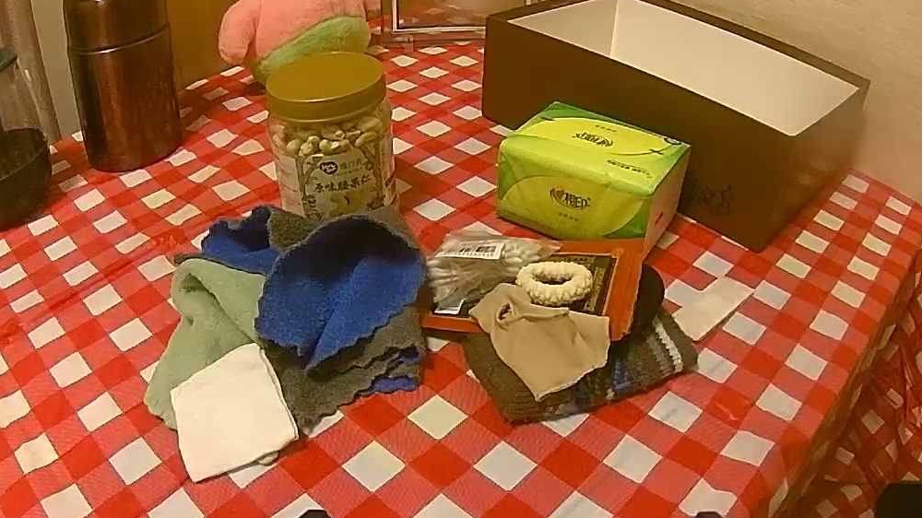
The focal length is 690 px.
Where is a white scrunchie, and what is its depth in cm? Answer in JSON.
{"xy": [552, 281], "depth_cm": 47.5}
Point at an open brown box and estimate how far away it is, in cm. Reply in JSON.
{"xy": [677, 104], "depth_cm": 54.9}
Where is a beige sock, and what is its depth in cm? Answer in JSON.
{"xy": [545, 334], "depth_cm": 42.7}
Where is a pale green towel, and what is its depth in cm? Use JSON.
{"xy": [207, 323], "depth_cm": 42.0}
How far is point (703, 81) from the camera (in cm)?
76.9
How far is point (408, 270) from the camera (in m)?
0.46
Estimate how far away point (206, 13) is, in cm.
72.3
